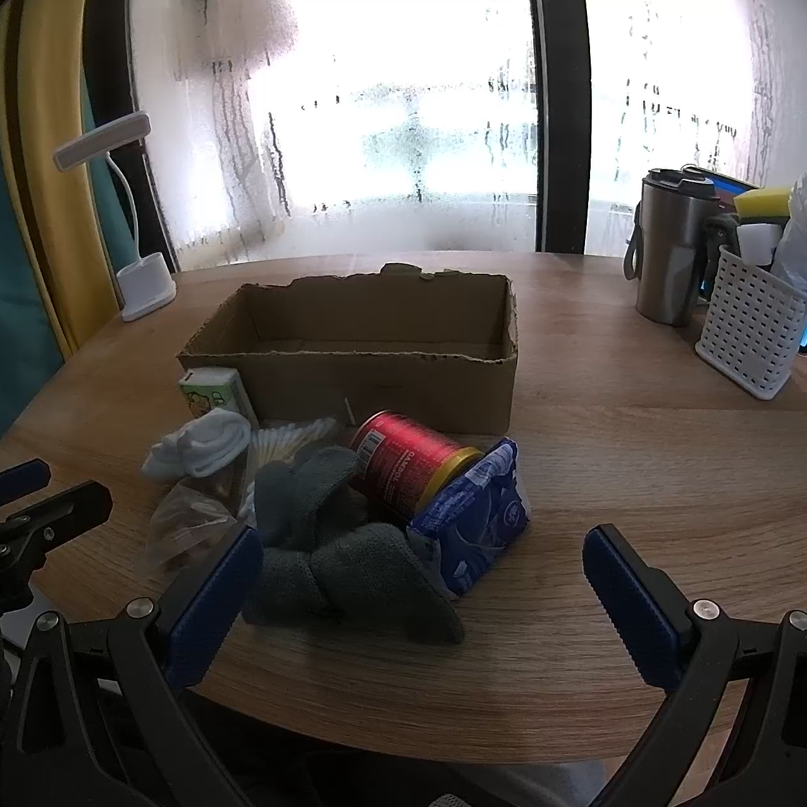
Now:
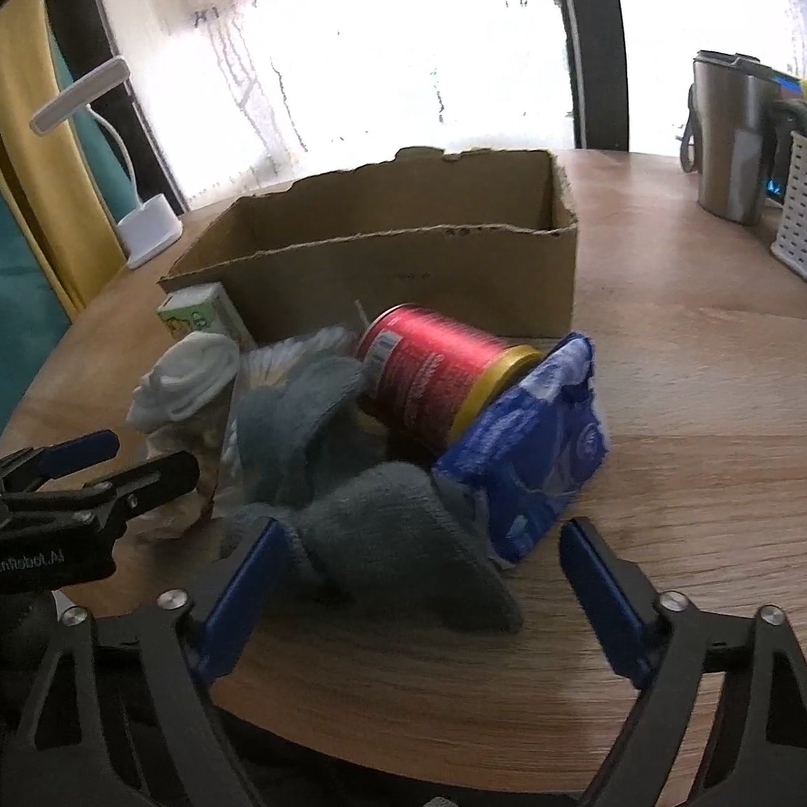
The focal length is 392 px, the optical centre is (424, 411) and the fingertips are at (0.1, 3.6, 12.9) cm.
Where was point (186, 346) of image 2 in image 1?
[211, 420]
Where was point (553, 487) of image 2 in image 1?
[485, 543]
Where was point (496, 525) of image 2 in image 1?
[445, 567]
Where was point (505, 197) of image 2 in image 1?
[467, 314]
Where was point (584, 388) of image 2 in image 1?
[509, 477]
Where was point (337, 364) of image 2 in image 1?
[337, 452]
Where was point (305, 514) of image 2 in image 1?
[316, 555]
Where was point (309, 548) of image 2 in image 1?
[318, 579]
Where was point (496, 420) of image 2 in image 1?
[448, 498]
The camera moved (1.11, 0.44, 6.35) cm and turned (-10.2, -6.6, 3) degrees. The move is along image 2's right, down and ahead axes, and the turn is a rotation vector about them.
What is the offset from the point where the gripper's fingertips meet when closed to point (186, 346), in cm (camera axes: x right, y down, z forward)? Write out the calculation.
Same point in image 1: (211, 420)
Lens distortion: too large to triangulate
Depth ~ 17.4 cm
Right of the camera ~ -12.3 cm
Down from the camera ~ -3.3 cm
From the fingertips = (right, down, depth) - fingertips = (-12.3, -3.3, 17.4) - (0.1, 3.6, 12.9) = (-12.4, -6.9, 4.5) cm
If I closed now, would that point be between the fingertips? no
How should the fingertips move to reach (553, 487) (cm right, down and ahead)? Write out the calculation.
Same point in image 1: (485, 543)
Lens distortion: too large to triangulate
Depth ~ 12.1 cm
Right of the camera ~ 4.2 cm
Down from the camera ~ 2.5 cm
From the fingertips = (right, down, depth) - fingertips = (4.2, 2.5, 12.1) - (0.1, 3.6, 12.9) = (4.1, -1.1, -0.8) cm
If I closed now, would that point be between the fingertips? maybe
